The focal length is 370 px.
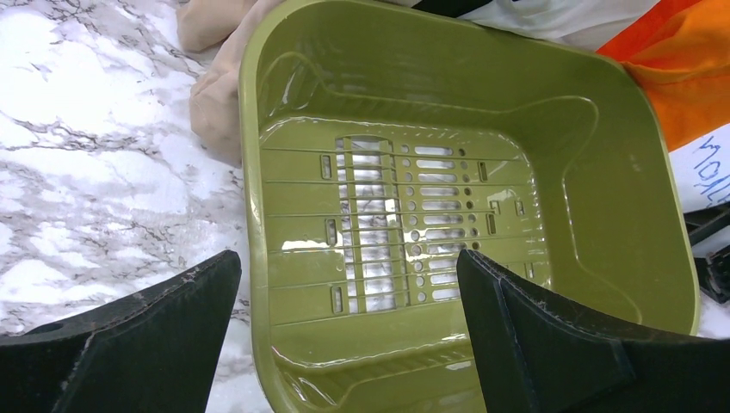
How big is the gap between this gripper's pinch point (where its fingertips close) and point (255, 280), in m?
0.06

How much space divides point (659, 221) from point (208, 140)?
0.42m

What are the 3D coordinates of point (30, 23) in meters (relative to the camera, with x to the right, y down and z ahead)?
(-0.284, -0.157, 0.310)

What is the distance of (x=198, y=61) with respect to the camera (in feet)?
1.18

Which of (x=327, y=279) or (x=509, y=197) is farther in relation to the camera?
(x=509, y=197)

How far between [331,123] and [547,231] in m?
0.29

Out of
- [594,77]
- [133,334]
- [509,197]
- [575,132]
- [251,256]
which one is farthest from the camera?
[509,197]

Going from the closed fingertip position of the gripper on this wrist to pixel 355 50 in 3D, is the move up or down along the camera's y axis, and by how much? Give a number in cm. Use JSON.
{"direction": "up", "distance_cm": 14.0}

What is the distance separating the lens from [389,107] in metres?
0.37

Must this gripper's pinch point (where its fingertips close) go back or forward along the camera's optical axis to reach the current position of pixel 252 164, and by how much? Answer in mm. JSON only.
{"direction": "forward", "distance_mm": 41}

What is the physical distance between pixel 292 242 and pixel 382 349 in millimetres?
135

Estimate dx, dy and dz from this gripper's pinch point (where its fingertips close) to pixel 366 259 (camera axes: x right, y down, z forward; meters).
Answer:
(0.005, 0.029, 0.219)

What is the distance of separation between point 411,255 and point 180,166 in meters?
0.24

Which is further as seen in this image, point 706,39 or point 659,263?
point 659,263

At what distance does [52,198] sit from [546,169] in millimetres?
496

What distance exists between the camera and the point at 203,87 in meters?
0.30

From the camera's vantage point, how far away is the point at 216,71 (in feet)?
0.94

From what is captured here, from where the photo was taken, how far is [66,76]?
313mm

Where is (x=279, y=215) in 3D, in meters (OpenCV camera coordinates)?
(-0.081, 0.004, 0.339)

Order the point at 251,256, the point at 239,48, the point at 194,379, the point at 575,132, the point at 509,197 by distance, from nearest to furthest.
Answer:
the point at 194,379
the point at 251,256
the point at 239,48
the point at 575,132
the point at 509,197

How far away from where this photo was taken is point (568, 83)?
36.4 centimetres

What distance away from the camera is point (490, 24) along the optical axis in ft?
0.90

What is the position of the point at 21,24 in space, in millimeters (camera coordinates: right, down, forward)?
(-288, -155, 307)

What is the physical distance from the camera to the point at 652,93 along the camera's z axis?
1.128 feet

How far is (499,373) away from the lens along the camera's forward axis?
105 millimetres

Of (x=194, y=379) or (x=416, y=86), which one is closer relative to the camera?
(x=194, y=379)

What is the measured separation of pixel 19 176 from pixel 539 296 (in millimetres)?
372
